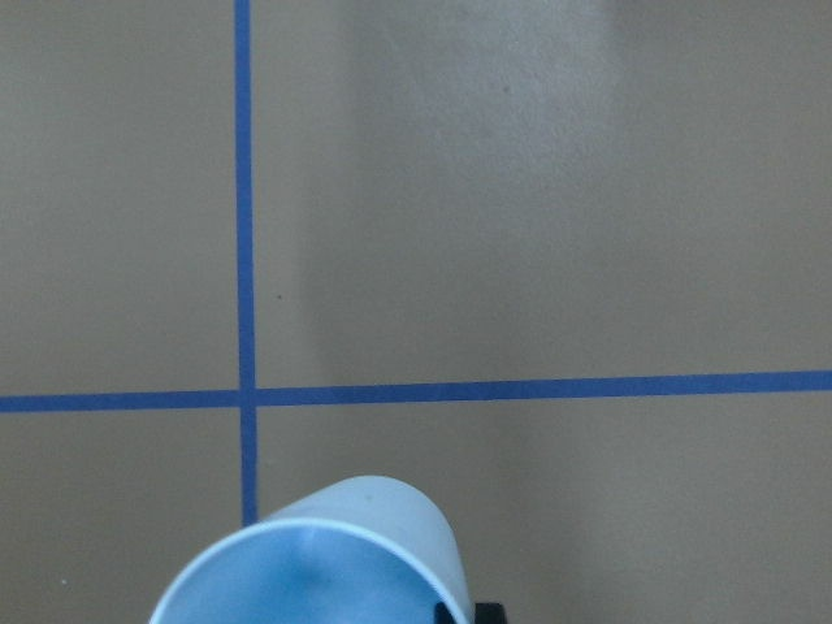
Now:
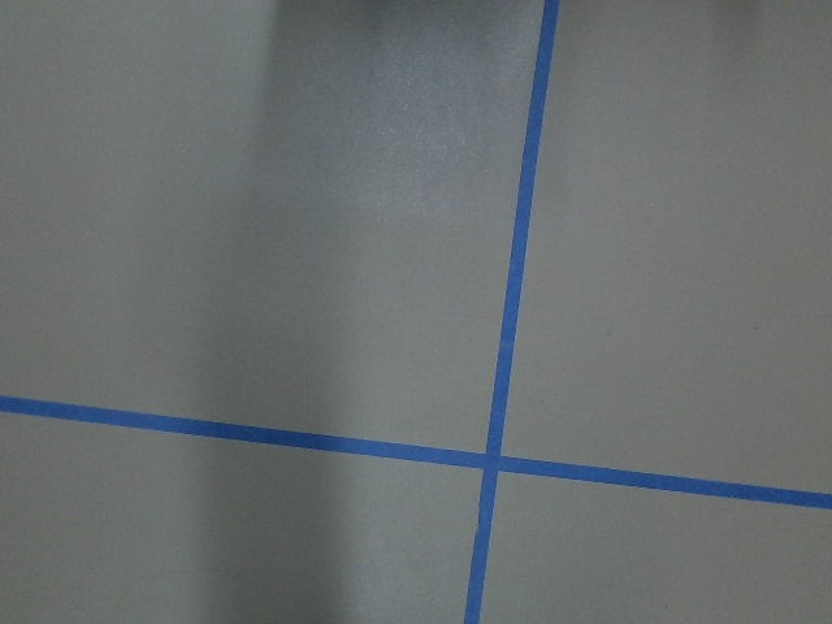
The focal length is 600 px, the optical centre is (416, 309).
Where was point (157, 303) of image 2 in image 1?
[547, 253]
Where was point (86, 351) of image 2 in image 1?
[477, 323]
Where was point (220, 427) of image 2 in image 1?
[652, 385]
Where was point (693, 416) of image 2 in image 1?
out of view
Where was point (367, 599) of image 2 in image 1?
out of view
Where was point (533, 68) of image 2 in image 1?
out of view
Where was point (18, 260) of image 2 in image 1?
[383, 236]
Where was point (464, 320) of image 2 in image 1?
out of view
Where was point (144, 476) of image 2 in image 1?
[574, 457]
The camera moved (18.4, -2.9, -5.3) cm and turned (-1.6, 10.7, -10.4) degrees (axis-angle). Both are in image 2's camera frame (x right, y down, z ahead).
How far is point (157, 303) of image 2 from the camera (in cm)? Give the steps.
In image 1: (547, 253)
Lens distortion: small
With the camera's turn undone = (547, 253) rotated by (1.6, -10.7, 10.4) degrees = (443, 252)
Parallax in x = 443 - 157 = 286 px
Pixels from centre = 443 - 416 = 27 px
Depth = (focal length × move right - pixels from centre × move ahead) / parallax = (600 × 18.4 - 27 × (-5.3)) / 286 = (11040 - (-143.1)) / 286 = 11183.1 / 286 = 39.1 cm
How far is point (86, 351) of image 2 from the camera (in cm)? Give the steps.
In image 1: (477, 323)
Lens distortion: small
With the camera's turn undone = (477, 323) rotated by (1.6, -10.7, 10.4) degrees = (363, 307)
Parallax in x = 363 - 86 = 277 px
Pixels from centre = 363 - 416 = -53 px
Depth = (focal length × move right - pixels from centre × move ahead) / parallax = (600 × 18.4 - (-53) × (-5.3)) / 277 = (11040 - 280.9) / 277 = 10759.1 / 277 = 38.8 cm
